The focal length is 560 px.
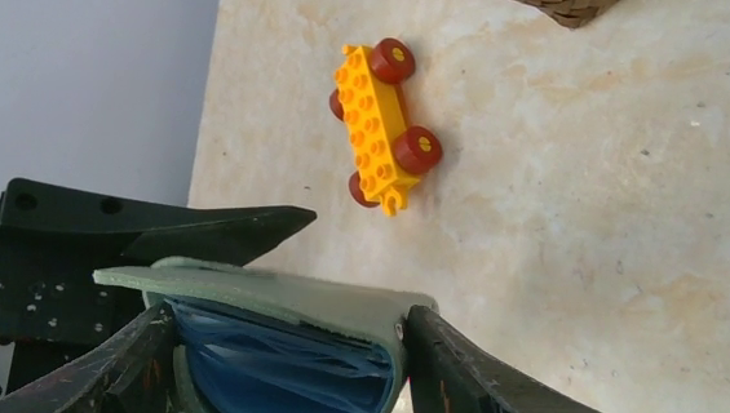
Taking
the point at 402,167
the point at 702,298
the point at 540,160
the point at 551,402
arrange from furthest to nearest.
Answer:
the point at 402,167
the point at 540,160
the point at 702,298
the point at 551,402

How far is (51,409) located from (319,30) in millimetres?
419

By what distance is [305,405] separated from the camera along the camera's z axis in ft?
0.416

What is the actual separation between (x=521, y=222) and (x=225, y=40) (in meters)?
0.433

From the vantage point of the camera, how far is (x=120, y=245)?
0.205m

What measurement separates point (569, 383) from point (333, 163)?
234 mm

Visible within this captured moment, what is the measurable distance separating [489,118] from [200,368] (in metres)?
0.232

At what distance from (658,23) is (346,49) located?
0.610 feet

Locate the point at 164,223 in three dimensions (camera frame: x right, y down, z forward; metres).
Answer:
(-0.076, 0.007, 0.205)

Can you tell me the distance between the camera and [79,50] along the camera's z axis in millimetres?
602

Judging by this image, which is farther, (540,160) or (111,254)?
(540,160)

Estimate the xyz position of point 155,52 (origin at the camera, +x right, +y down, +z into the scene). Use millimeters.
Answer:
(-249, -183, 650)

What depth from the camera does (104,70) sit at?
62.4 cm

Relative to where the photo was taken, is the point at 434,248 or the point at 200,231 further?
the point at 434,248

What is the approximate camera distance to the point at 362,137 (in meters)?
0.353

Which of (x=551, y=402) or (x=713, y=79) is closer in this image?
(x=551, y=402)

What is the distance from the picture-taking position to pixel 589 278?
0.861 feet

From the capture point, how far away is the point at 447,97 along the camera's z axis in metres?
0.339

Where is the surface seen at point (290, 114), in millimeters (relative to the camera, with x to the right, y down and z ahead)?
(-66, -80, 486)

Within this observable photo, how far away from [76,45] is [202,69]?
0.481 ft

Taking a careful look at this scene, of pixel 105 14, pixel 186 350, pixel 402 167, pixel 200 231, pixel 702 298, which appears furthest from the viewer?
pixel 105 14

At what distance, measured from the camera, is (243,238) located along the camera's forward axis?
0.685 ft

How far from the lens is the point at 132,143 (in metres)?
0.667
